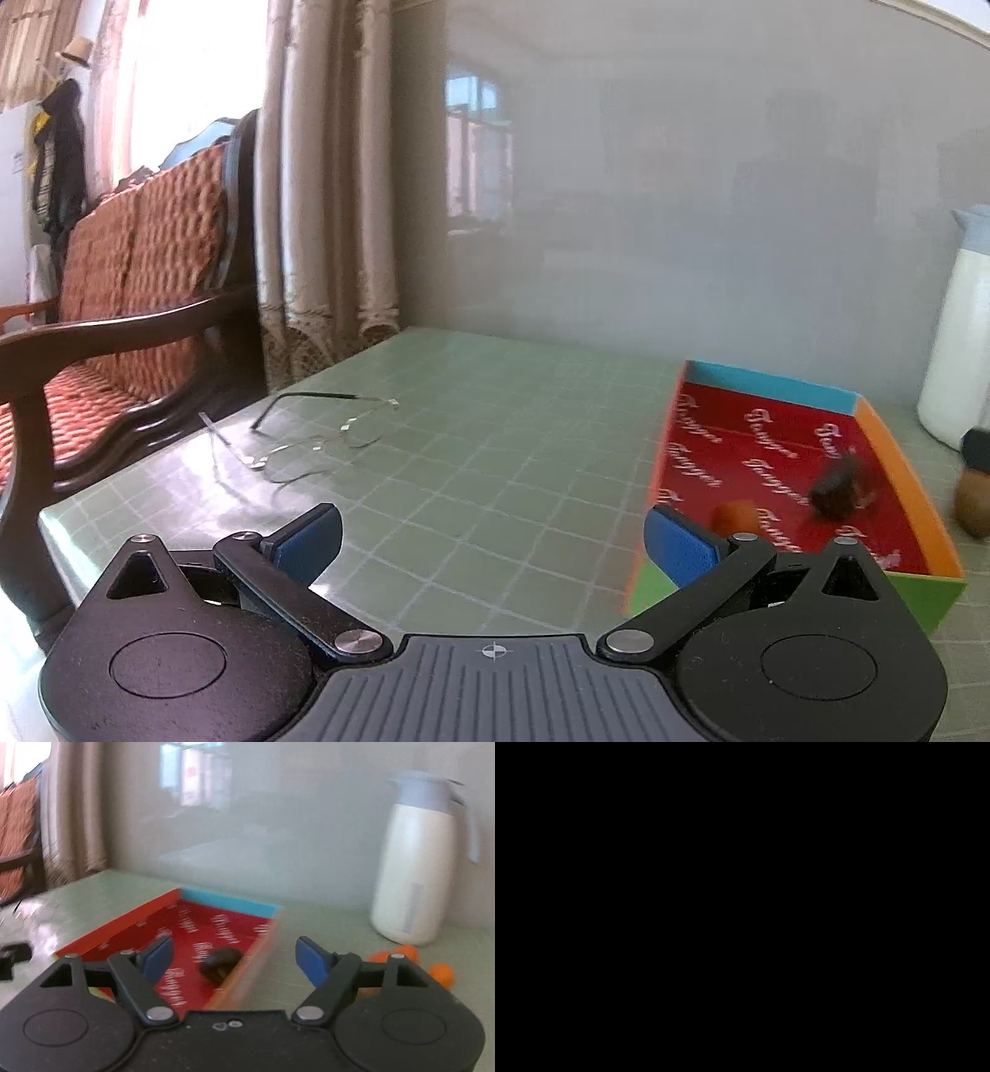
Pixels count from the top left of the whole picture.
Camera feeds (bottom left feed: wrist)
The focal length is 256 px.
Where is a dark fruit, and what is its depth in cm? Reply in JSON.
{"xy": [221, 962], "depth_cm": 28.1}
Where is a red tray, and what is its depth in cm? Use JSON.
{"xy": [227, 921], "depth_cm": 38.3}
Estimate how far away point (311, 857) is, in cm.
49.8
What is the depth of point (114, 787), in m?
0.68
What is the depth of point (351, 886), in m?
0.47
